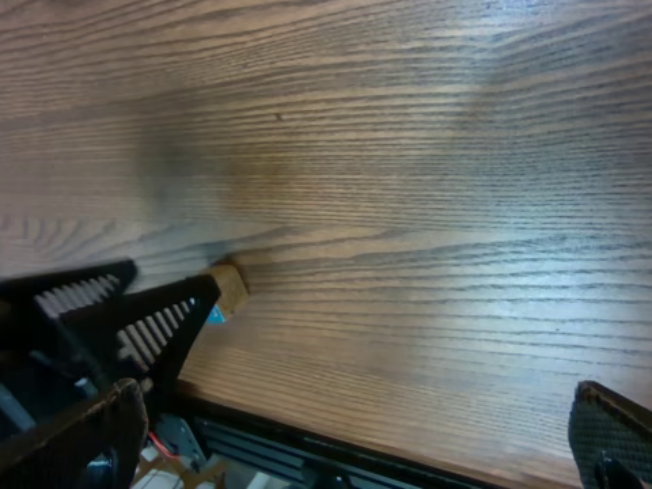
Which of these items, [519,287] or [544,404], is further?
[544,404]

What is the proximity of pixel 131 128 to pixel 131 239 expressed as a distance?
10.7cm

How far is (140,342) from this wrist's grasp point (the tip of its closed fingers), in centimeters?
14.7

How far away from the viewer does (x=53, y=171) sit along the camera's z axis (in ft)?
1.260

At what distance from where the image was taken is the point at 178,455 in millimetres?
502

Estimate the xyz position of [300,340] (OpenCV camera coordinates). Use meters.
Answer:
(-0.018, 0.072, 0.335)

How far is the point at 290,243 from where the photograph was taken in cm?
28.9

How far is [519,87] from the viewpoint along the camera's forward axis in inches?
7.02

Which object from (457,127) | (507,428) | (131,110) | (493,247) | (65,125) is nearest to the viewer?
(457,127)

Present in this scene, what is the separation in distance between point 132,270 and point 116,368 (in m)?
0.121

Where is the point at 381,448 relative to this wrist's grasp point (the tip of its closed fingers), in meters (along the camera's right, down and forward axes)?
(0.039, 0.132, 0.261)

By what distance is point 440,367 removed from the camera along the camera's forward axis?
0.916ft

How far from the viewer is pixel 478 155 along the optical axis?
0.659ft

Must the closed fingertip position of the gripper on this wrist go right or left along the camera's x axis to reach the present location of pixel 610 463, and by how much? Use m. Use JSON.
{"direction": "right", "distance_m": 0.046}

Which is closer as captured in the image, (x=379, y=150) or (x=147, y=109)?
(x=379, y=150)

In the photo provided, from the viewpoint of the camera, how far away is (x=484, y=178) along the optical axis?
0.672ft

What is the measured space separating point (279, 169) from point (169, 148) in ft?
0.290

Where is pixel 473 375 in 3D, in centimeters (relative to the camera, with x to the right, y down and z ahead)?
(9.2, 8.2, 26.9)

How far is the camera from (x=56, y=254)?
458mm

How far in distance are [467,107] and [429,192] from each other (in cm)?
4.7

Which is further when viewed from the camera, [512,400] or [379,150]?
[512,400]

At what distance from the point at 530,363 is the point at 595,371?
0.033 m

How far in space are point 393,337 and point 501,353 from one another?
69mm

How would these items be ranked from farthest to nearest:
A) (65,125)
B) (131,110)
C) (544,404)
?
(65,125) → (131,110) → (544,404)

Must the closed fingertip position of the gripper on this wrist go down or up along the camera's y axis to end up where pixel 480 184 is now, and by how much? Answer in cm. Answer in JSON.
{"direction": "up", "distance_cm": 6.3}

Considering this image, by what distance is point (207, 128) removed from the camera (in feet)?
0.903

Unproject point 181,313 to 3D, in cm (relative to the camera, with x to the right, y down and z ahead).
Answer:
(-7.4, 3.5, 23.1)
